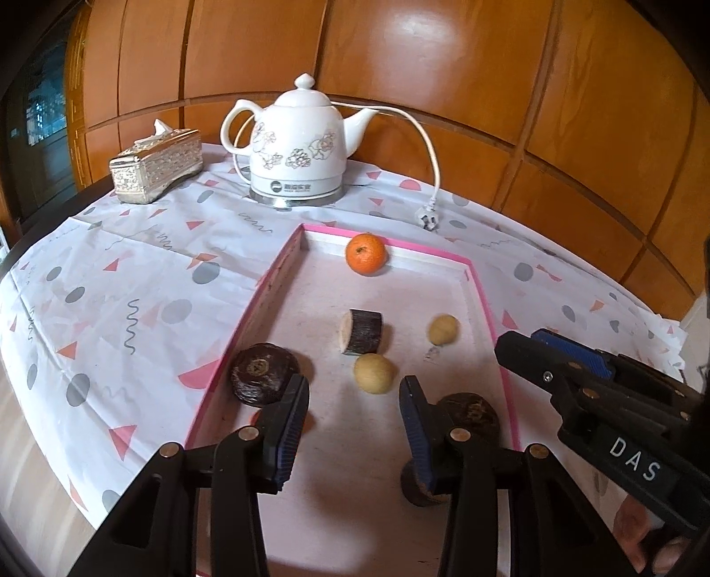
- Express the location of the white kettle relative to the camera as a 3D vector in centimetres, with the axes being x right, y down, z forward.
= (-6.5, -21.7, 30.0)
